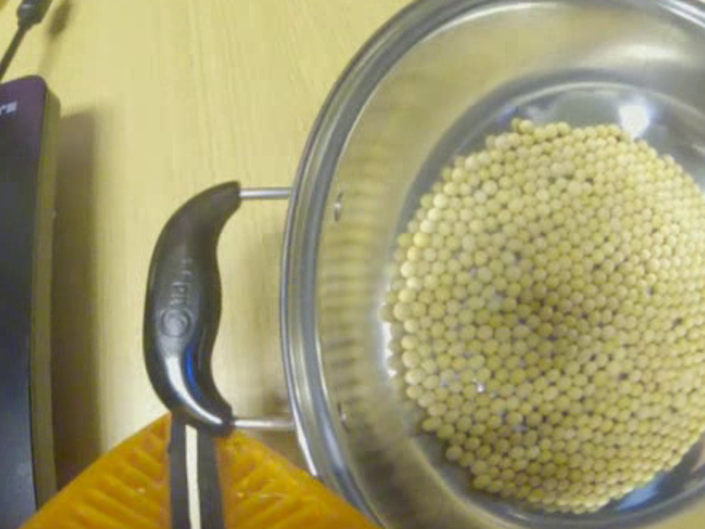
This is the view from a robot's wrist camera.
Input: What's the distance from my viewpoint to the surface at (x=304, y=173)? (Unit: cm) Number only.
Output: 15
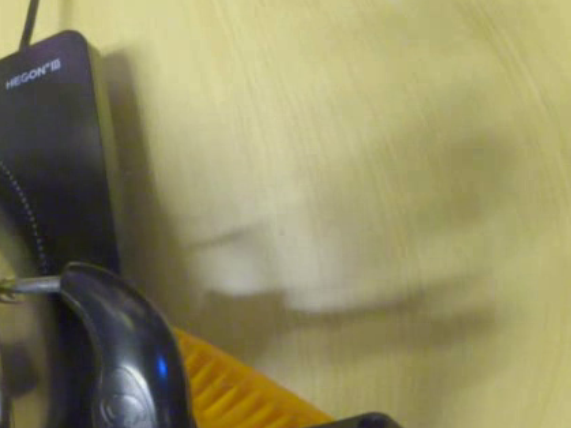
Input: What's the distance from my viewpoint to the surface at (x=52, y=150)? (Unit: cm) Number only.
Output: 17
